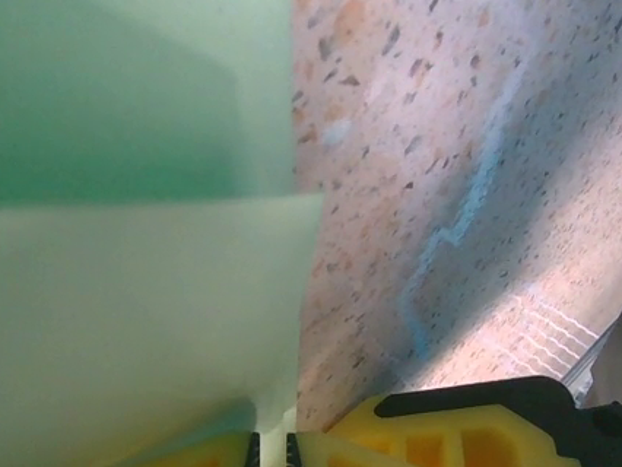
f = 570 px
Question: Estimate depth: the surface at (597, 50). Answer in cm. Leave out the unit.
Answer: 12.1

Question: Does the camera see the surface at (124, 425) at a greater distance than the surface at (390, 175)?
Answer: No.

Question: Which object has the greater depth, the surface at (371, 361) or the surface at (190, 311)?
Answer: surface at (371, 361)

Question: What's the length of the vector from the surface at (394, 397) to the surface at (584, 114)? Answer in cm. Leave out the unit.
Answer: 7.9

